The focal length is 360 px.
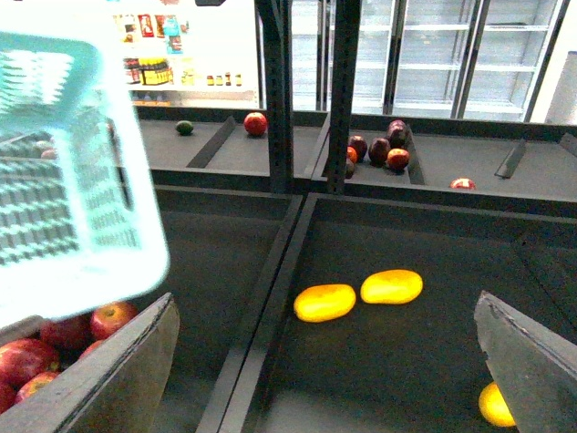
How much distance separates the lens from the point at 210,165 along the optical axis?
125.4cm

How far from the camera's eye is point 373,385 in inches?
21.43

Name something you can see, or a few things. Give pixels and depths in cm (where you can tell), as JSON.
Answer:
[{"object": "upright post", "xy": [343, 89], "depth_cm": 82.2}, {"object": "small dark green fruit", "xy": [185, 128]}]

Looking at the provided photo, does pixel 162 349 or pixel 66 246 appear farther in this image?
pixel 66 246

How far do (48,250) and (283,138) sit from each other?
58.0cm

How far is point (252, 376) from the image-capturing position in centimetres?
49.1

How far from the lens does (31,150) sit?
0.464 metres

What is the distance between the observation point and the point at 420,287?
0.688 metres

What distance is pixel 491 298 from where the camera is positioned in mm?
94

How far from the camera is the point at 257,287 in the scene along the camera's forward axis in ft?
2.162

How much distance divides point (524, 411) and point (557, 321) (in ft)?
2.382

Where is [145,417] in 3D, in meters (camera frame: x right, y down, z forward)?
(-0.034, 0.048, 0.084)

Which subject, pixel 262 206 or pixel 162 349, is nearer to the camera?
pixel 162 349

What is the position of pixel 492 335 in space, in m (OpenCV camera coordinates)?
(0.052, 0.030, 0.092)

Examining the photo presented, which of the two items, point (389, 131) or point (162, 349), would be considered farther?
point (389, 131)

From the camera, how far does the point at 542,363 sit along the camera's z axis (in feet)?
0.249

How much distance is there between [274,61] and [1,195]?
23.29 inches

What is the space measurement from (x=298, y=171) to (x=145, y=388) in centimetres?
109.0
